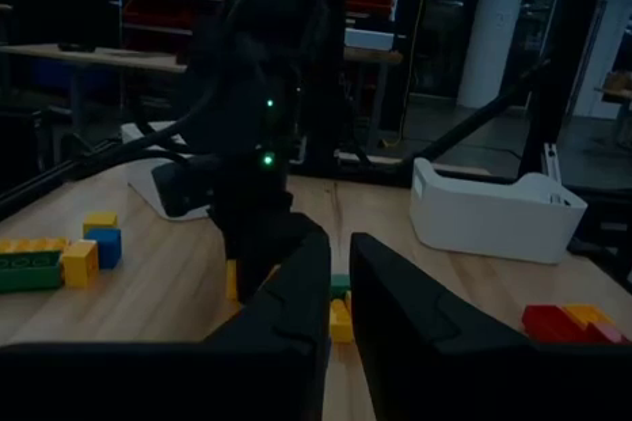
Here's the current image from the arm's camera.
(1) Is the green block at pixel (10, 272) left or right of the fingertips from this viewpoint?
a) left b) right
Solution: a)
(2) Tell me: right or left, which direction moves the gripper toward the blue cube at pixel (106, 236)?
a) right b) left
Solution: b)
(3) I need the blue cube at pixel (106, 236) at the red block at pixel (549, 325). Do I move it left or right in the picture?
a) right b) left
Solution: a)
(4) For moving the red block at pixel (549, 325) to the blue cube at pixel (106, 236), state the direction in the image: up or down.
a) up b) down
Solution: a)
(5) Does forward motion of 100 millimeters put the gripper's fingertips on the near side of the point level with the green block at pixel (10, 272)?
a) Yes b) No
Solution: a)
